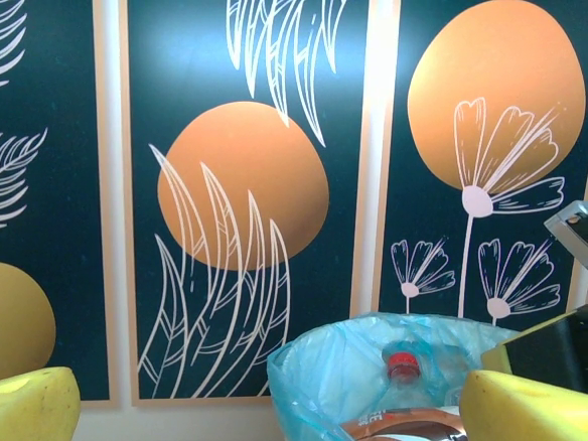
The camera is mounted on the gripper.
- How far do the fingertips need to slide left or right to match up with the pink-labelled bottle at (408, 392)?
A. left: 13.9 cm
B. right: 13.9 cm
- B
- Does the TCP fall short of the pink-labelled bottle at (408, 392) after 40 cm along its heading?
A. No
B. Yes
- A
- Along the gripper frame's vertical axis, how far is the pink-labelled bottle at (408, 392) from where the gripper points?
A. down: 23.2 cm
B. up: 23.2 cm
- A
